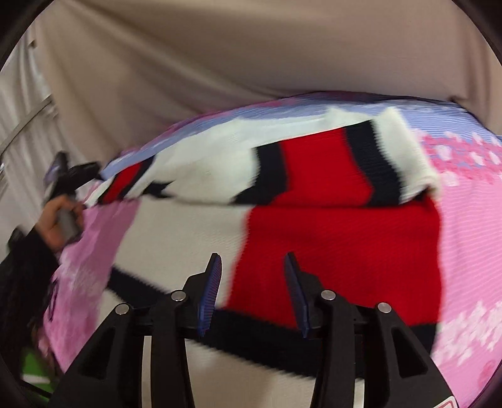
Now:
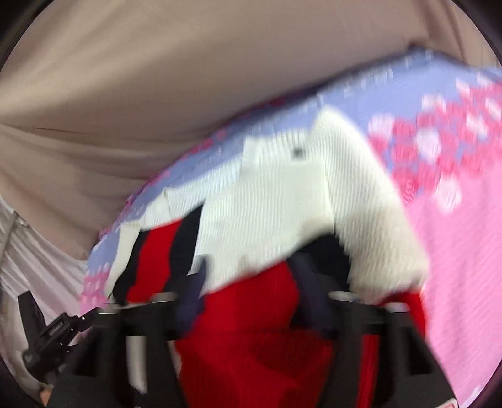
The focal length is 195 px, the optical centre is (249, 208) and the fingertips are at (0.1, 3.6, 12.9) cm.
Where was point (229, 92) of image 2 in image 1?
[319, 73]
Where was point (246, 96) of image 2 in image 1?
[329, 82]
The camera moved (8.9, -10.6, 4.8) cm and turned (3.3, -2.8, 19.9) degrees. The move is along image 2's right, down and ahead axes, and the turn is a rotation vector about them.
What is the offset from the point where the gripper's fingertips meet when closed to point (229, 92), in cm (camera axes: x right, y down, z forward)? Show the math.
Same point in image 1: (319, 73)
Lens distortion: too large to triangulate
Depth by eye: about 26.4 cm
Right of the camera: about -3.2 cm
Down from the camera: about -18.2 cm
From the fingertips = (right, down, depth) - fingertips = (-3.2, -18.2, 26.4) - (0.1, 3.6, 12.9) = (-3.3, -21.8, 13.5) cm
Between the fingers? no
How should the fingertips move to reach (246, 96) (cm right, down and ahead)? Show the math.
Same point in image 1: (329, 82)
Lens distortion: too large to triangulate
Depth by eye: about 27.9 cm
Right of the camera: about -0.5 cm
Down from the camera: about -18.3 cm
From the fingertips = (right, down, depth) - fingertips = (-0.5, -18.3, 27.9) - (0.1, 3.6, 12.9) = (-0.6, -21.9, 15.0) cm
Between the fingers? no
